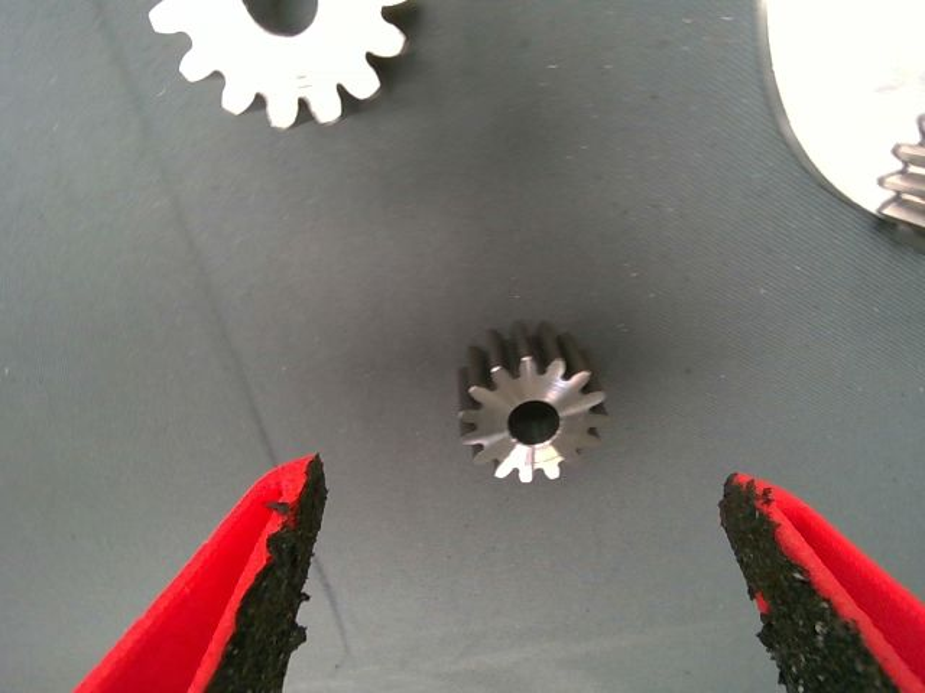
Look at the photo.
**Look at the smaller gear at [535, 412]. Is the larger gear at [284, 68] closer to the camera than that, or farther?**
closer

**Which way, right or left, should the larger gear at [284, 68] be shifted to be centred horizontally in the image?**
right

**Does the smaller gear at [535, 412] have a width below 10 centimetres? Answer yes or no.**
yes

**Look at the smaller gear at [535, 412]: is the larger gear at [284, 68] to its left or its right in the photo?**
left

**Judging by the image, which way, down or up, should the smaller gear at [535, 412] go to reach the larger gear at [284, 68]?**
up

